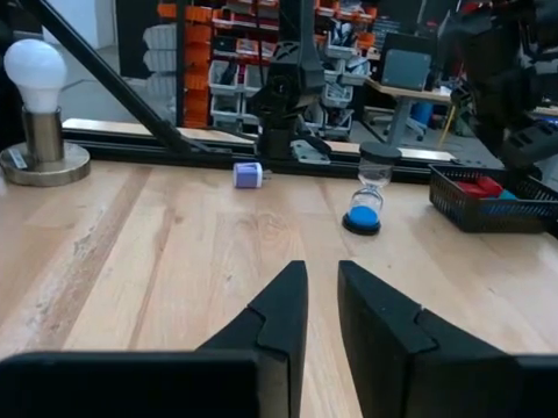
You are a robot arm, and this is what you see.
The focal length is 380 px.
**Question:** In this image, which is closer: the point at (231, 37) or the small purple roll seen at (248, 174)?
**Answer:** small purple roll seen at (248, 174)

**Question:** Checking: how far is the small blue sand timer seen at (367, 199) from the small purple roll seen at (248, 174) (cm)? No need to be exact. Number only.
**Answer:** 16

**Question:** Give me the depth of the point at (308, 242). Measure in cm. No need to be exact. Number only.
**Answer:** 41

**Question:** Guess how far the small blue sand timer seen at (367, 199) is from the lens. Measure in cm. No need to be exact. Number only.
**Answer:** 43

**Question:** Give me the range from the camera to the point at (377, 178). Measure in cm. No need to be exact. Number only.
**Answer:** 41

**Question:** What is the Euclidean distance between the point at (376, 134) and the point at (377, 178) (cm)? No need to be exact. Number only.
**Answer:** 332

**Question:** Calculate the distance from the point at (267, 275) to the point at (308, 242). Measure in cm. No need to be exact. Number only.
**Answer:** 8

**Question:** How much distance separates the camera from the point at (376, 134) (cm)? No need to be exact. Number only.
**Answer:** 356

